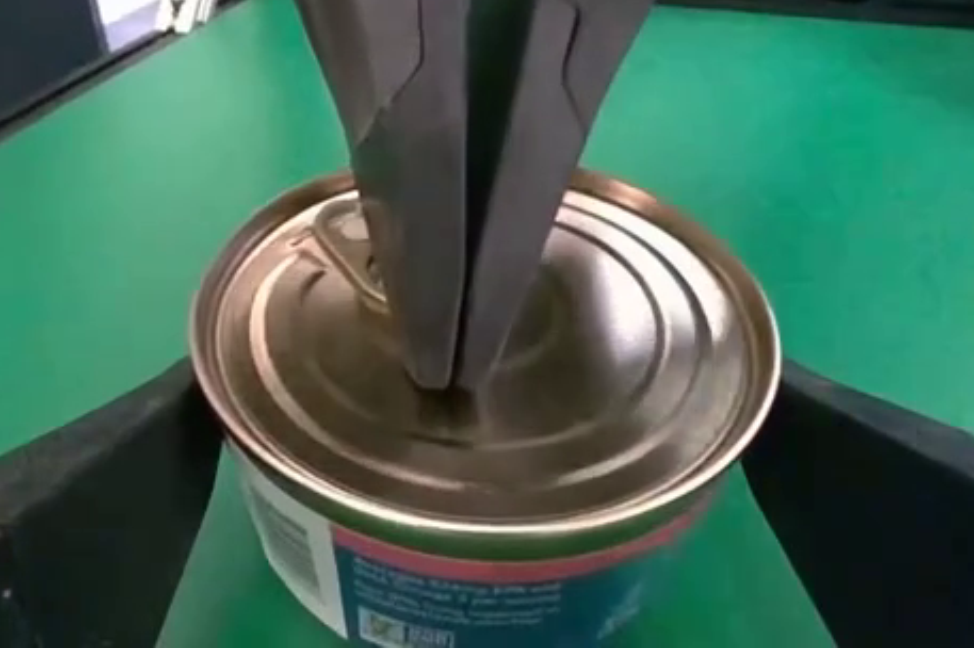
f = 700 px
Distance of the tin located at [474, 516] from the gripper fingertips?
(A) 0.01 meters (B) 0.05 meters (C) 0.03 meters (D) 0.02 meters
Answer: C
